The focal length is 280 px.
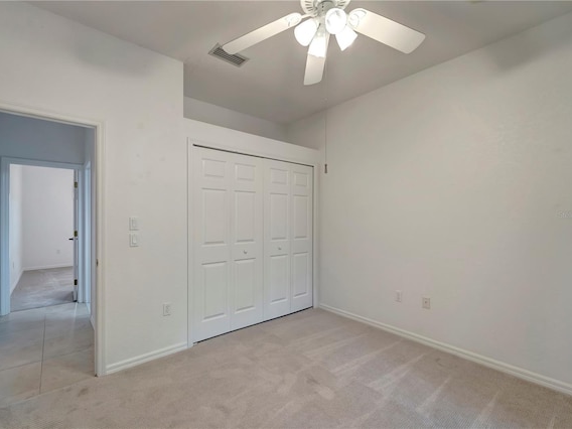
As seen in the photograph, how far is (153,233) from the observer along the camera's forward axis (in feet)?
7.83

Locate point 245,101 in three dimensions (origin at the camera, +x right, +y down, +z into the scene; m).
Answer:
(-0.52, -1.41, 3.48)

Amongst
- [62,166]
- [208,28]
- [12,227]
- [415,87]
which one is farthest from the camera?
[12,227]

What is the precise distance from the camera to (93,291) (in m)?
2.81

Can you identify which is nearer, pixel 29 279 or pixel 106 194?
pixel 106 194

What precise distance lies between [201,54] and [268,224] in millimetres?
1838

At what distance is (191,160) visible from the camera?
2.63 meters

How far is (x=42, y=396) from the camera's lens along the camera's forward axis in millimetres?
1855

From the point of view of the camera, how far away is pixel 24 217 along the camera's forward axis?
6.25 metres

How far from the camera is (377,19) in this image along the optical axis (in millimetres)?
1487

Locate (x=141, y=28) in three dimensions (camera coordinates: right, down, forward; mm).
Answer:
(-1114, -1426, 2096)

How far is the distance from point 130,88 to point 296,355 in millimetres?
2708

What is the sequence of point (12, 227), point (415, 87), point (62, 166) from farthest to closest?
point (12, 227) → point (62, 166) → point (415, 87)

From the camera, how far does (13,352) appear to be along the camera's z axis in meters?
2.46

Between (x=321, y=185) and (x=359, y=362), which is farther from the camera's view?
(x=321, y=185)

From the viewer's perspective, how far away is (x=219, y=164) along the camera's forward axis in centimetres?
287

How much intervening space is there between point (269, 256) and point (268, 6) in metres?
2.39

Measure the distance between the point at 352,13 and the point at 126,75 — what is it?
184 centimetres

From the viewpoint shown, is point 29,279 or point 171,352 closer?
point 171,352

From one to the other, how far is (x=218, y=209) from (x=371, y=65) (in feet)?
6.69

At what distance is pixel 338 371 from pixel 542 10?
9.86ft

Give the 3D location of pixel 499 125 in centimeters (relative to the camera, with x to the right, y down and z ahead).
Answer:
(174, -73, 239)

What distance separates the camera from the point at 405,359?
2512 millimetres
